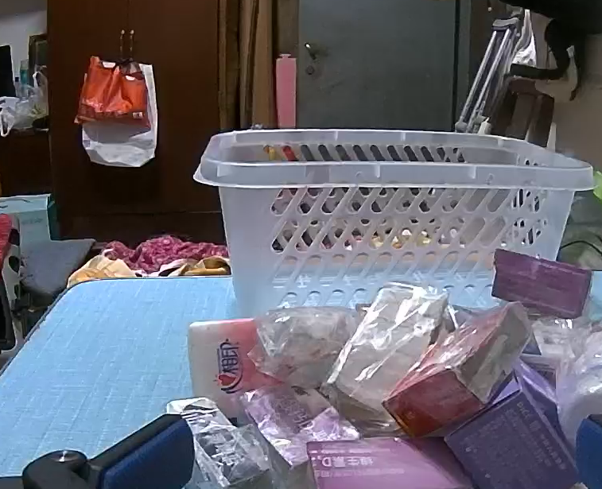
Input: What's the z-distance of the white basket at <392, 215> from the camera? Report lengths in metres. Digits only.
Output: 0.388
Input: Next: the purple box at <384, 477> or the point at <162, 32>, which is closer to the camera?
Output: purple box at <384, 477>
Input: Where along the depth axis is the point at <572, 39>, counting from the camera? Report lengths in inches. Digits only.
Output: 50.6
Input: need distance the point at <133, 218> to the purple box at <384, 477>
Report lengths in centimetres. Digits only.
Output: 239.3
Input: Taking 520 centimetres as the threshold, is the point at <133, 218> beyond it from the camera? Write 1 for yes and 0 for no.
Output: 0
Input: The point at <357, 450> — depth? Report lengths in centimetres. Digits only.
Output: 23.2
